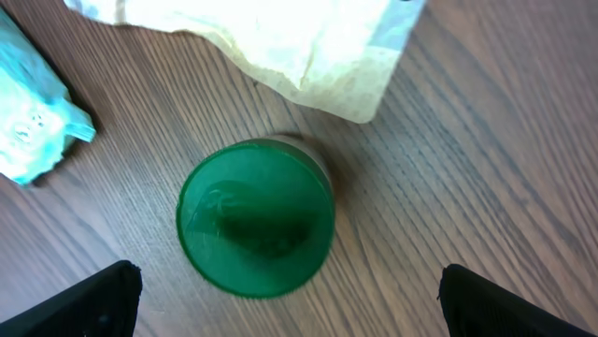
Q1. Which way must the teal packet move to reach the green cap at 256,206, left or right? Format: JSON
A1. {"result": "right"}

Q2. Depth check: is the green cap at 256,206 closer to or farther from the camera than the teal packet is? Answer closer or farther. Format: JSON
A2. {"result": "closer"}

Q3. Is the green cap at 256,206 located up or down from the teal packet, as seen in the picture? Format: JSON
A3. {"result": "down"}

